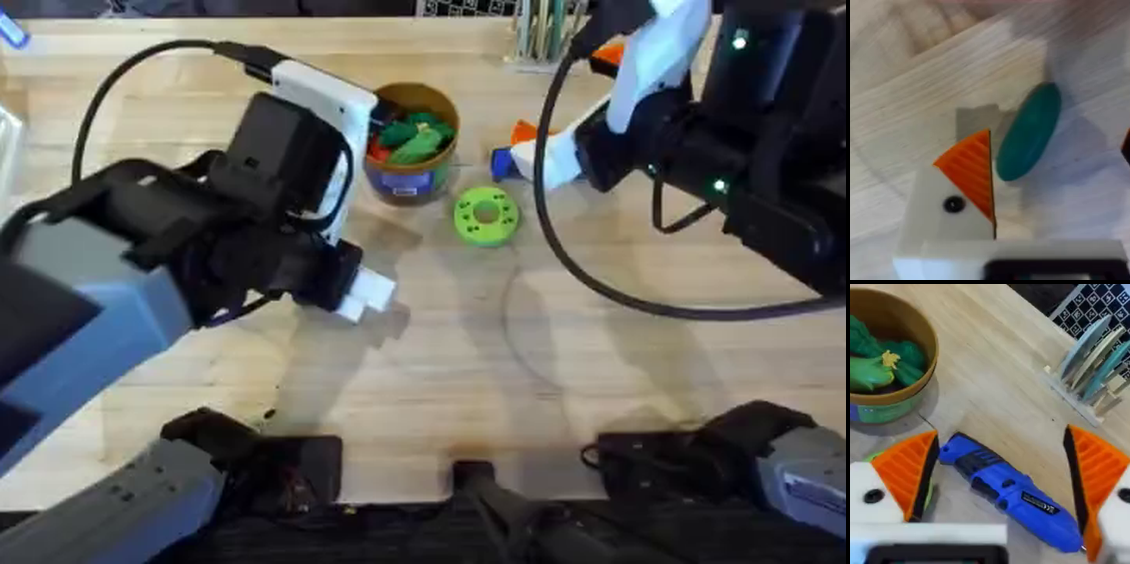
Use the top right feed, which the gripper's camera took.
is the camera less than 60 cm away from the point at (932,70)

yes

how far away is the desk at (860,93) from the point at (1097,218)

24.2 cm

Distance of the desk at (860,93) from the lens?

25.6 cm

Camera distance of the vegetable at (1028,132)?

21.6 cm

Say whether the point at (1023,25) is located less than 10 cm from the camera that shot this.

no

